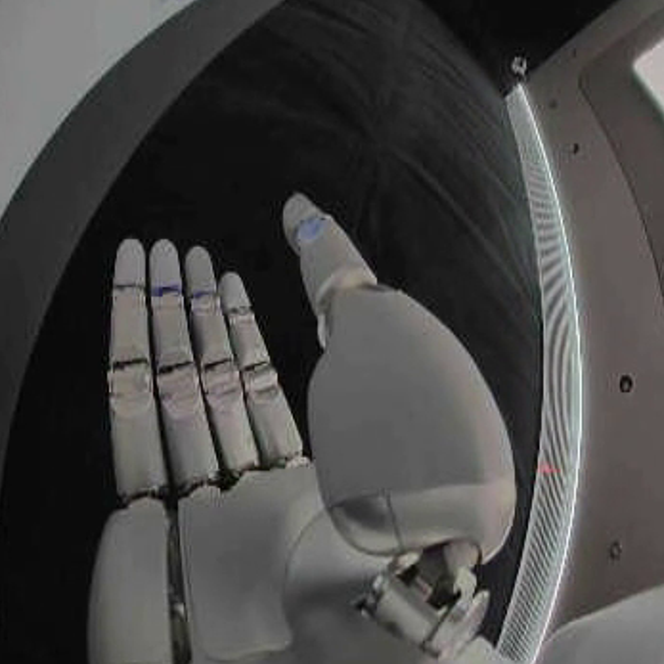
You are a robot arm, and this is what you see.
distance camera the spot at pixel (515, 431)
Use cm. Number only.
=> 104.8
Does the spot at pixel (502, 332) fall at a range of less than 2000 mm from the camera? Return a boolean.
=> True
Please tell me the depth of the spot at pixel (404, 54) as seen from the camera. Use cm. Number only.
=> 113.7
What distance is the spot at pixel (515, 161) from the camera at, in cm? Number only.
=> 165.7
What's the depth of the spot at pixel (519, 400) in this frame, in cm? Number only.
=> 109.1
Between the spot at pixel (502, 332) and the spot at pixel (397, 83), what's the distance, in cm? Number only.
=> 110.2
